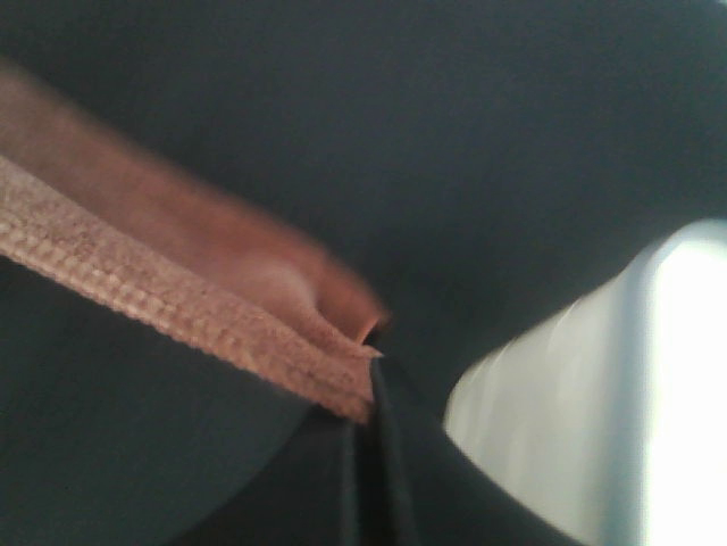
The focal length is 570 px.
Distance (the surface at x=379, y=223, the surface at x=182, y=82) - 165 millimeters
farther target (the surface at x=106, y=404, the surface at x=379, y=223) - the surface at x=379, y=223
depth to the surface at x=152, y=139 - 365 millimeters
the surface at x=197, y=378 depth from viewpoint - 321 millimeters
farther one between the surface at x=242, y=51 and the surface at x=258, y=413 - the surface at x=242, y=51
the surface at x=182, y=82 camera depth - 388 millimeters
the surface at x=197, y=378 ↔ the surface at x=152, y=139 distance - 155 millimeters
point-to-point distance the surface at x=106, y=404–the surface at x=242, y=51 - 249 millimeters
